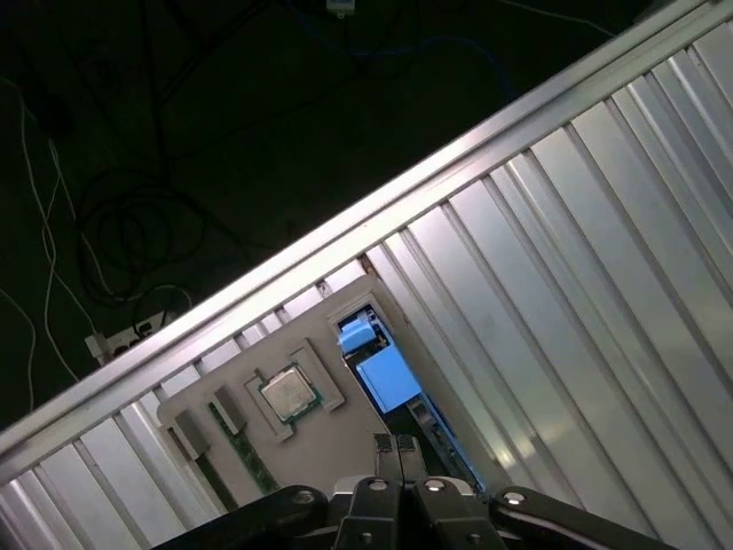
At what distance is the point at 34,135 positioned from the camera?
1.187m

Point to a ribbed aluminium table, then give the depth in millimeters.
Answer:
(573, 264), 369 millimeters

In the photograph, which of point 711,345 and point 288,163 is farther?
point 288,163

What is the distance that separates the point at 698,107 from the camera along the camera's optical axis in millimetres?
369

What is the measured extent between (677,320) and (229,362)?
36.8cm

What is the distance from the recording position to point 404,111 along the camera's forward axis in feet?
3.908

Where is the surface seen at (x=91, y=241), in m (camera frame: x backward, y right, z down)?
(-1.196, -0.733, -0.106)

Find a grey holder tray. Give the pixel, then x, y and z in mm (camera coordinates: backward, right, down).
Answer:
(323,330), at (-360, -34, 39)

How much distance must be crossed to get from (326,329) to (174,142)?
1.031m

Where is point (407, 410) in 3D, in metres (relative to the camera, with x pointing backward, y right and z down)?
(-0.214, 0.019, 0.061)

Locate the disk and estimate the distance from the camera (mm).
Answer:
(389, 379), 210 mm

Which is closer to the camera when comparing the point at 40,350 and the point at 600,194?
the point at 600,194

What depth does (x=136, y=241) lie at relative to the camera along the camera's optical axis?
3.914 ft

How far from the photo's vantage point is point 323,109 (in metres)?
1.186

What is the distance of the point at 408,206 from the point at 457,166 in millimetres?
52

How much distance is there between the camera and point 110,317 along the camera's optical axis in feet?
3.938

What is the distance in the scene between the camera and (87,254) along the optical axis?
1.198m

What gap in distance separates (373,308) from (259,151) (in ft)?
3.193

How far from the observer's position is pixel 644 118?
0.368 m
